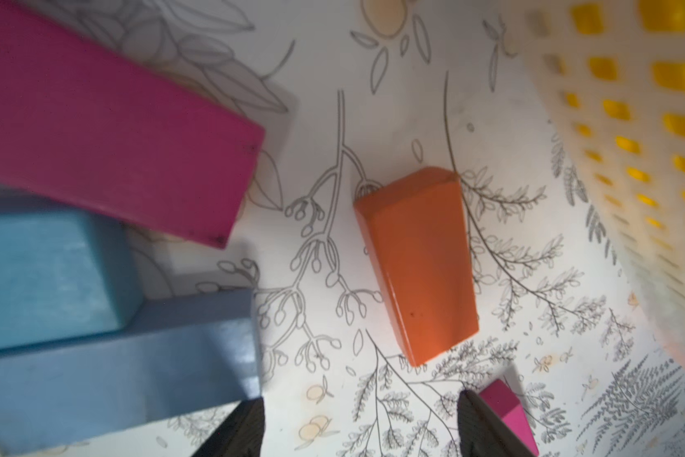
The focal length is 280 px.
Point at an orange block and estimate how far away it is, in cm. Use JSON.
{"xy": [417, 265], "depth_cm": 8.5}
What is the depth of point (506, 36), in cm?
8.3
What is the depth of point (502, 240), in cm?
11.3
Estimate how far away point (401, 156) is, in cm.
8.7
